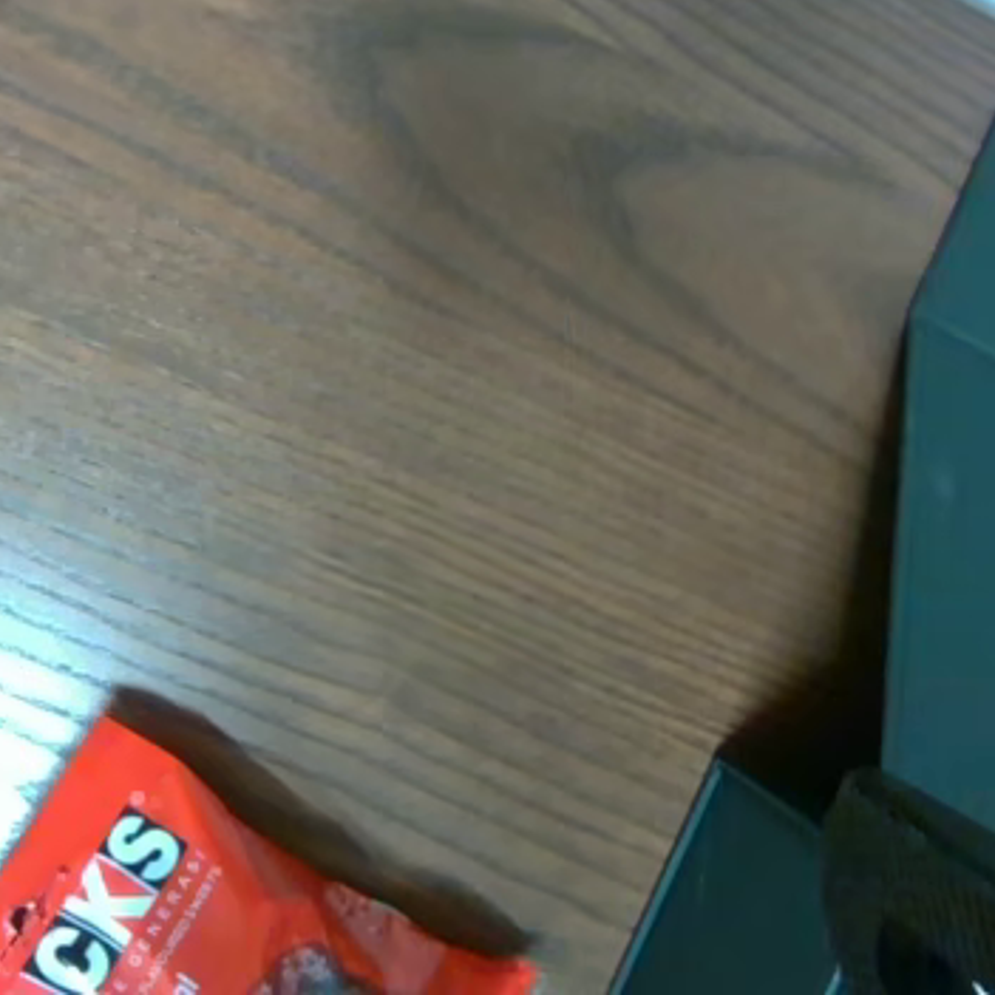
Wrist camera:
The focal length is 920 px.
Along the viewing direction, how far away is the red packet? About 0.261 metres
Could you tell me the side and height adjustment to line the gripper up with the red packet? Left: 0.069 metres / down: 0.148 metres
